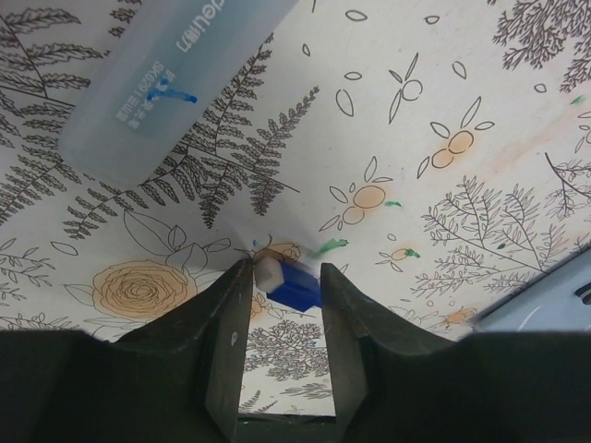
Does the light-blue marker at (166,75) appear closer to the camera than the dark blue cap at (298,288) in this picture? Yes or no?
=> yes
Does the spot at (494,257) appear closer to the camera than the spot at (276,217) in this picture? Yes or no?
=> no
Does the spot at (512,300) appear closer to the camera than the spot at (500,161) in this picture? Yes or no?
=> no
